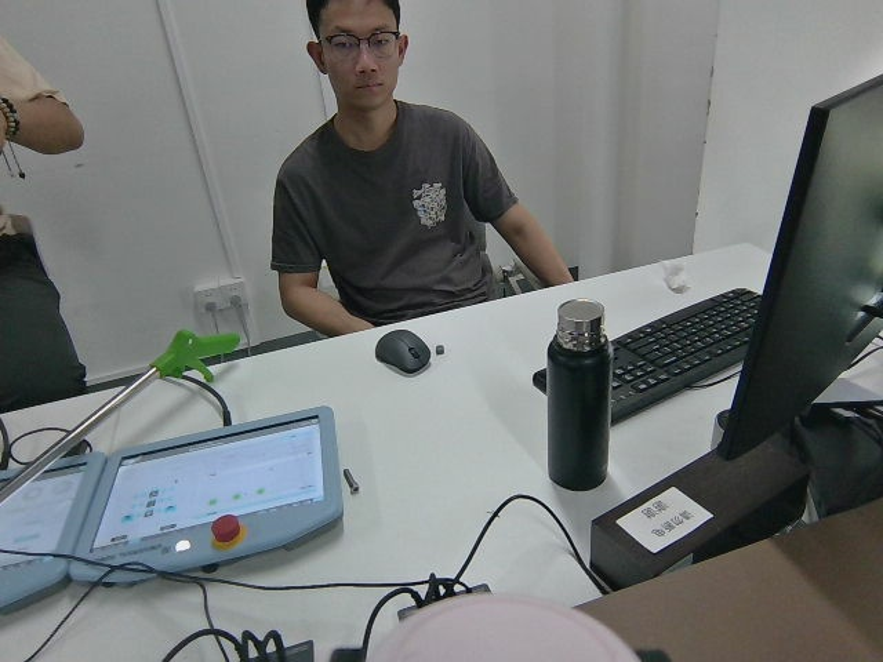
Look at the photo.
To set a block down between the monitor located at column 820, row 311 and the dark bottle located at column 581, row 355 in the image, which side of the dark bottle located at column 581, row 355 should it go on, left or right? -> right
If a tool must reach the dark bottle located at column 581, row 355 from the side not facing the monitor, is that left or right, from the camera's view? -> left
